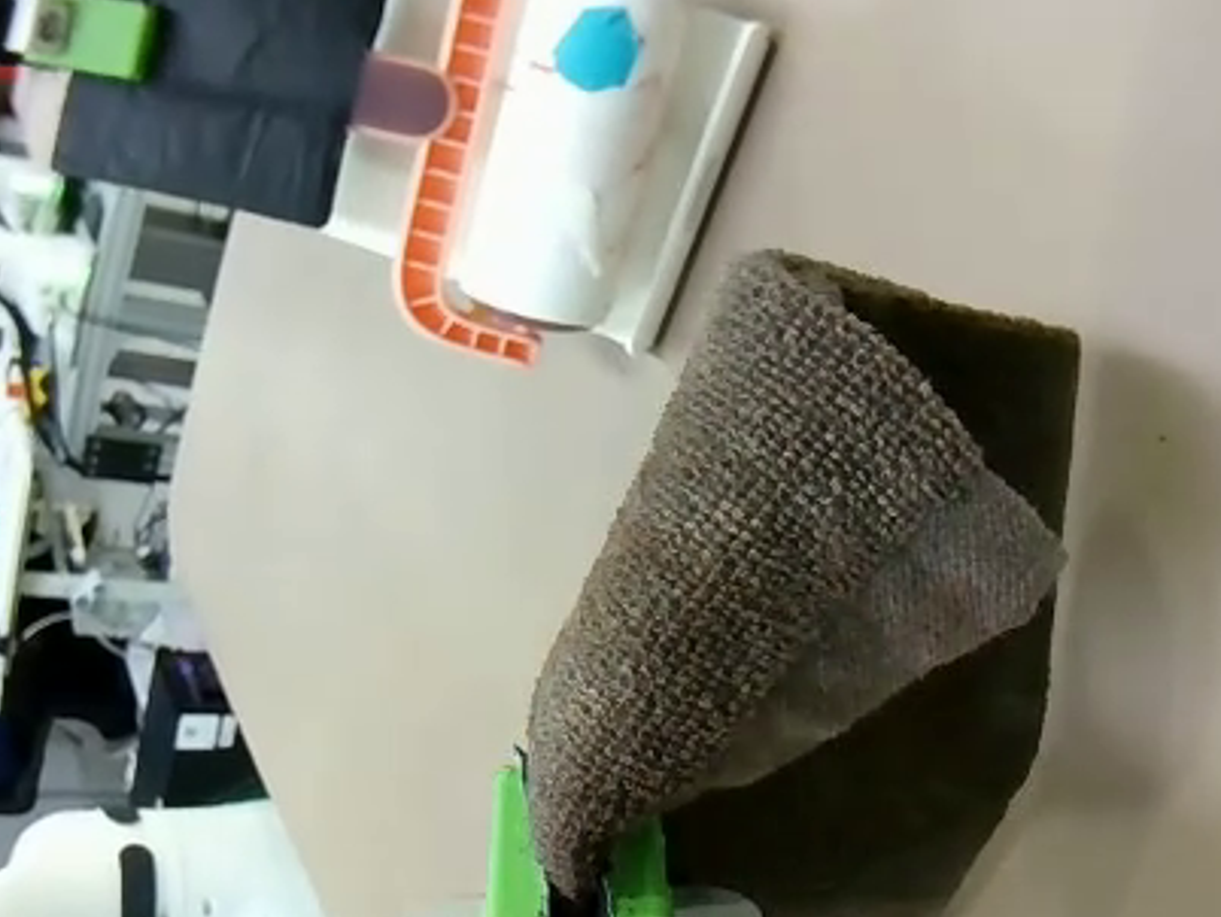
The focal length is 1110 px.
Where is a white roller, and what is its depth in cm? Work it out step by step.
Position in the image: (572, 144)
Endpoints: (492, 118), (647, 160)
Apparent size = √((647 - 492)² + (160 - 118)²) = 161 px
True size ≈ 4.6 cm
Depth = focal length × true size / apparent size = 1110 × 4.6 / 161 = 31.7 cm
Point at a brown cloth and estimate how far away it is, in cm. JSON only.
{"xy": [821, 554], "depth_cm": 11.7}
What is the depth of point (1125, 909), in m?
0.195
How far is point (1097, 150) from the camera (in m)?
0.216
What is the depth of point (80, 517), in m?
2.118
